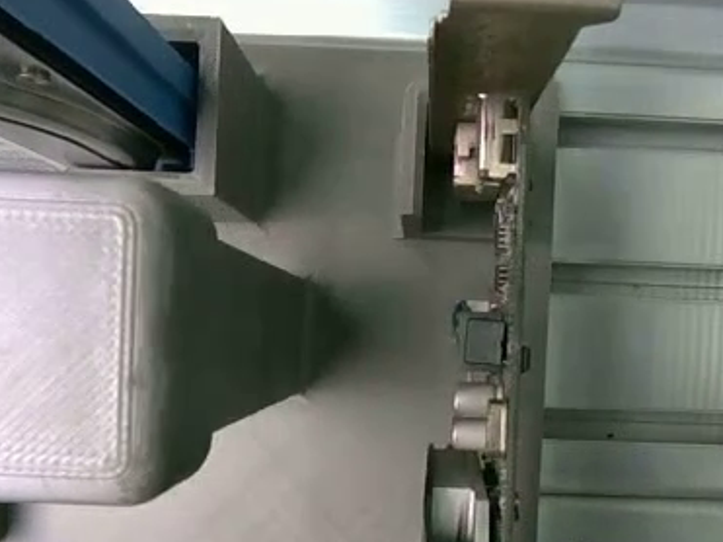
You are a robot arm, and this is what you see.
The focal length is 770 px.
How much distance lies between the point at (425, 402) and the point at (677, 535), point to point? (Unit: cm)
approx. 7.9 cm
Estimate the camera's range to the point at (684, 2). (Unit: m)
approx. 0.206 m
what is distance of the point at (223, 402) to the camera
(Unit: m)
approx. 0.089 m
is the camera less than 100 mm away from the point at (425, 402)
nope
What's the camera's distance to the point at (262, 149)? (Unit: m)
approx. 0.204 m
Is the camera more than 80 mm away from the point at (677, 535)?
yep
